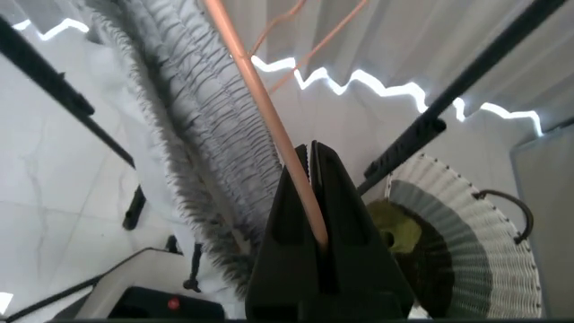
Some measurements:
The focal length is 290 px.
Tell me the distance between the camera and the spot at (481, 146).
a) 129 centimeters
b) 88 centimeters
a)

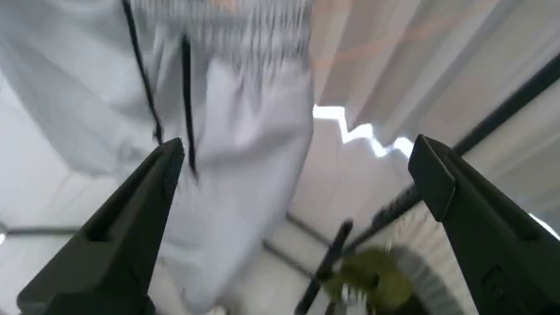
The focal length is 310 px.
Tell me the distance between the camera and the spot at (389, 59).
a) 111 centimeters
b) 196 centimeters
a)

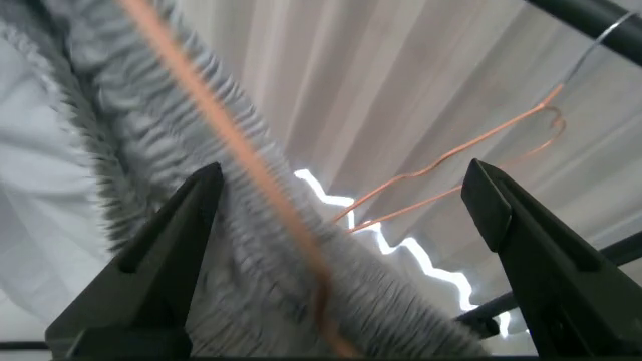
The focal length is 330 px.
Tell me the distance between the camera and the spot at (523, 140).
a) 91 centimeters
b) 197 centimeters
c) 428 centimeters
a)

